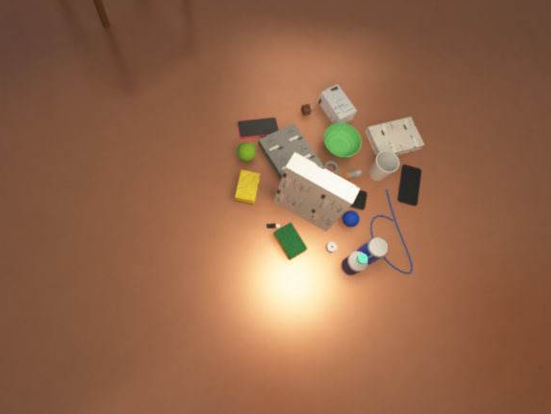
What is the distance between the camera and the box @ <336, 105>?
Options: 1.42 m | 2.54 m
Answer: 1.42 m
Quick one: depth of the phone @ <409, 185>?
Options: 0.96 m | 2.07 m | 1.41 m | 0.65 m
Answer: 1.41 m
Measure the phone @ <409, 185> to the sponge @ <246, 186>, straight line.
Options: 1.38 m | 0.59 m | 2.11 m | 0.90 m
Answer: 0.59 m
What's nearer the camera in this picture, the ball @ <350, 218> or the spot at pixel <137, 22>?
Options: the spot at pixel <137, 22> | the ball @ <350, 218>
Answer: the ball @ <350, 218>
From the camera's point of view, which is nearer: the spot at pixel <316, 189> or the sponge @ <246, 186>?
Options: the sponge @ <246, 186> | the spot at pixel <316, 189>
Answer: the spot at pixel <316, 189>
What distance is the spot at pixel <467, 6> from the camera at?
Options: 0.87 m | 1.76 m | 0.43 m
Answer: 1.76 m
